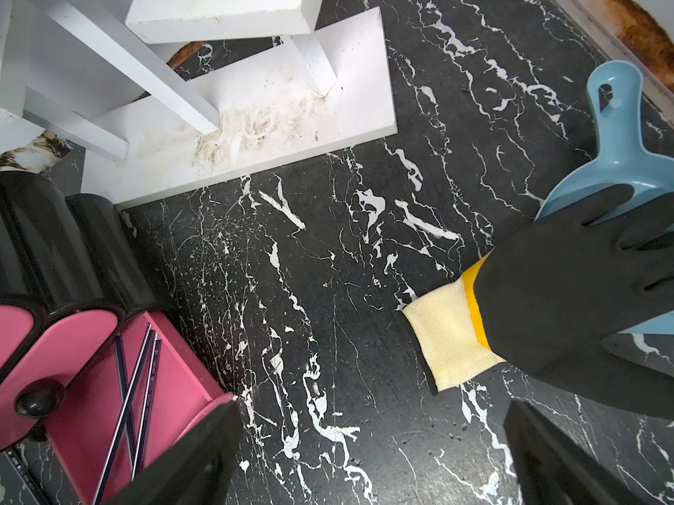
Is the white stand @ (283, 125) on the left or right of the gripper as seen in the photo?
Options: left | right
Answer: left
Is the light blue dustpan @ (657, 174) on the left or right of the gripper as seen in the photo?
Options: left | right
Answer: right
70 millimeters forward along the gripper axis — would that still leave it short of the light blue dustpan @ (657, 174)?
Options: Yes | No
Answer: Yes
The white stand @ (283, 125) - up or down from the tool axis in the wrist image?
Options: down | up
Answer: up
by how far is the light blue dustpan @ (657, 174) above or below the gripper axis in the wrist cam image
Options: up by 42 millimeters | down by 42 millimeters
Answer: up by 42 millimeters
